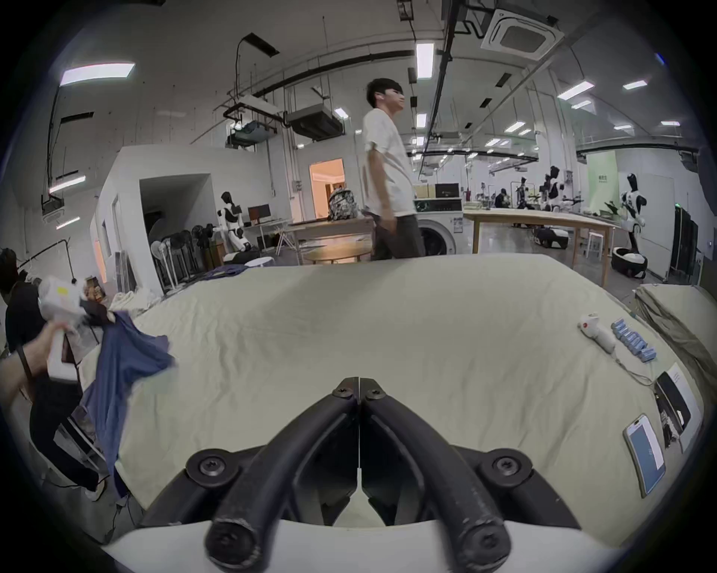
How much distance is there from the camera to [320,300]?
27.24 inches

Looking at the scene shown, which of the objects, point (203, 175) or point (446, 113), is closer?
point (203, 175)

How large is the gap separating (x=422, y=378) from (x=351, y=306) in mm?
336

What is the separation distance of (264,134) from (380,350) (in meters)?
6.843

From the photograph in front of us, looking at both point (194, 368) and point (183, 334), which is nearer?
point (194, 368)

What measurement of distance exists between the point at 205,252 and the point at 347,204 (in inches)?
168.89

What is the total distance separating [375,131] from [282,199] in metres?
5.881

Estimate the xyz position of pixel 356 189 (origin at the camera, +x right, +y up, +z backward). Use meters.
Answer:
(-0.049, 2.987, -6.109)

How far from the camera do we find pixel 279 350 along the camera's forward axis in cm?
45.8

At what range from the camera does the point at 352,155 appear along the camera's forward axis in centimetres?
570.1

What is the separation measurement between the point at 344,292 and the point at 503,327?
50.5 centimetres

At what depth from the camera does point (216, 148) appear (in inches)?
152.64

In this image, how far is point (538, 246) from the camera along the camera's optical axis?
3.270 m

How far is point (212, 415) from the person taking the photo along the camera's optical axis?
28.0 cm

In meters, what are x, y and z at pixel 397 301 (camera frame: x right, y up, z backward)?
(0.115, -0.045, -0.615)

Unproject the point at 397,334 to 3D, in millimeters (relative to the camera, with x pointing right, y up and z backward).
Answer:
(89, -109, -470)

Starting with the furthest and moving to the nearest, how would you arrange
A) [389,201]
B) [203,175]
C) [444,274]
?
[203,175], [389,201], [444,274]

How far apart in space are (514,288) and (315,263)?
5.619ft

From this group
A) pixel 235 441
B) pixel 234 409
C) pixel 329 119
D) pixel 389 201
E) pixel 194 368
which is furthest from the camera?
pixel 329 119

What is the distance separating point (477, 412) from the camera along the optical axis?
25.0 cm

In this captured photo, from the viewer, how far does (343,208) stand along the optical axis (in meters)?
1.718

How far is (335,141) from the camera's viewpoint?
18.359 ft

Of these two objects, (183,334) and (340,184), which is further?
(340,184)
